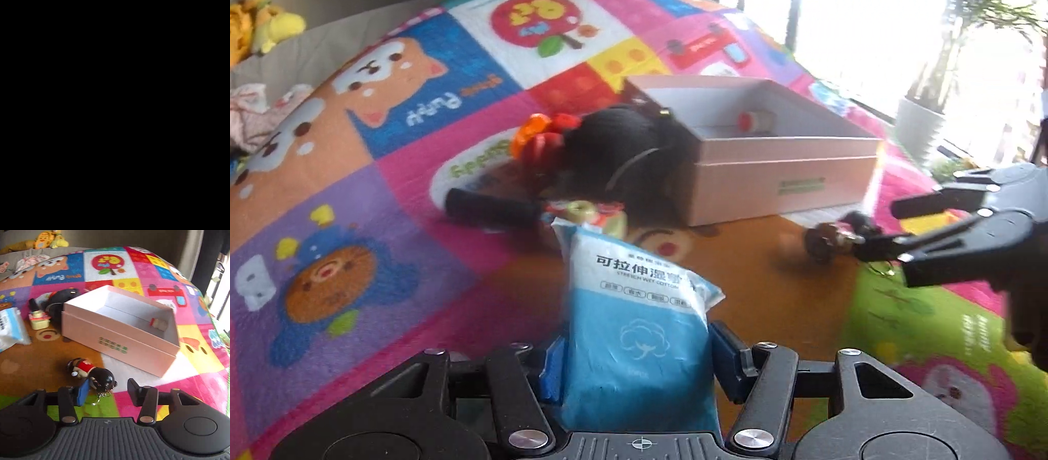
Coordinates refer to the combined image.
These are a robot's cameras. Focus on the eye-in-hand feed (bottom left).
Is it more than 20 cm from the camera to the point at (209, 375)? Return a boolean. True
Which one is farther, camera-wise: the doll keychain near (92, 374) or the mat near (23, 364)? The mat.
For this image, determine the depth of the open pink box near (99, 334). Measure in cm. 21 cm.
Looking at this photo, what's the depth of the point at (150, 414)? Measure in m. 0.06 m.
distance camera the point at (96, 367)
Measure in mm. 145 mm.
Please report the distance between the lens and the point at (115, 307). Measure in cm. 38 cm.
